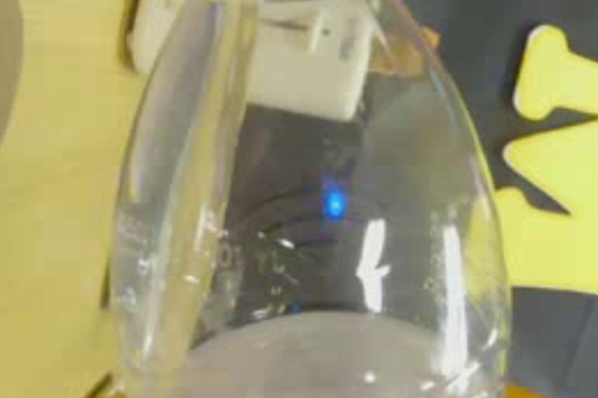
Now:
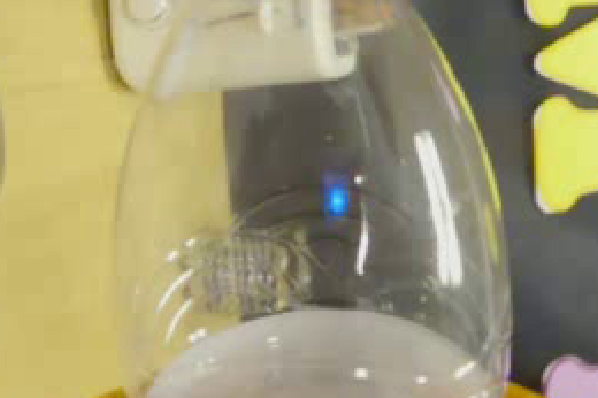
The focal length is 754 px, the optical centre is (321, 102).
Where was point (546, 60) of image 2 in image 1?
[516, 151]
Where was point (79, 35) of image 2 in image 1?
[109, 1]
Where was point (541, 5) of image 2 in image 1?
[530, 97]
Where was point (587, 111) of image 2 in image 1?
[537, 210]
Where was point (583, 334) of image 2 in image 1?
out of view
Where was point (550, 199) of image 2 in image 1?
hidden
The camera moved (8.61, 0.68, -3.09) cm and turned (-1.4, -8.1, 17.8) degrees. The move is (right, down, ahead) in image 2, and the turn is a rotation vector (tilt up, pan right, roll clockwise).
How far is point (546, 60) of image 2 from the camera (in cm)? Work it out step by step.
Same point in image 1: (516, 151)
Lens distortion: too large to triangulate
Depth ≈ 86.0 cm
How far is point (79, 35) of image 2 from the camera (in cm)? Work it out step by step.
Same point in image 1: (109, 1)
Lens distortion: too large to triangulate
Depth ≈ 51.8 cm
